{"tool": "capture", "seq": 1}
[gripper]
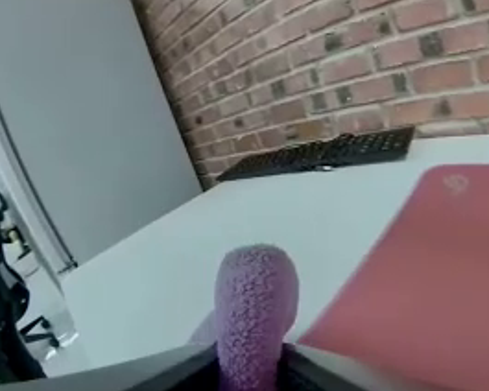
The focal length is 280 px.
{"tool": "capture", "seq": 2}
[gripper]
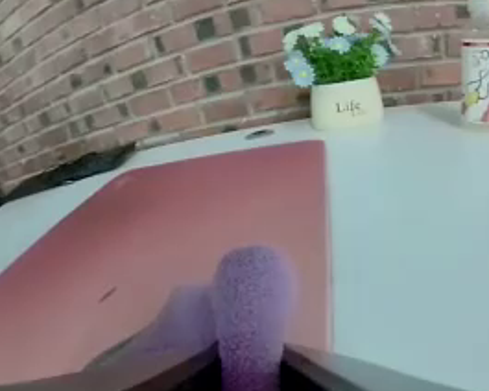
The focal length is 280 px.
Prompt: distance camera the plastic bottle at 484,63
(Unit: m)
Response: 0.270 m

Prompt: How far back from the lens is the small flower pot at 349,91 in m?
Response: 0.412 m

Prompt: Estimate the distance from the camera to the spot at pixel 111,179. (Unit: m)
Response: 0.519 m

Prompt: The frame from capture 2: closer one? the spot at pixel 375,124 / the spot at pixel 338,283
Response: The spot at pixel 338,283

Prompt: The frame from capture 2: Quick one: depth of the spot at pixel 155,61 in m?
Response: 0.590 m

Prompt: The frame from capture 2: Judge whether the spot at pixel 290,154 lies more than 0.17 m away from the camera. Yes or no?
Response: Yes

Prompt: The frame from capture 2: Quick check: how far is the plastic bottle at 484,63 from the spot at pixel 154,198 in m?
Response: 0.476 m

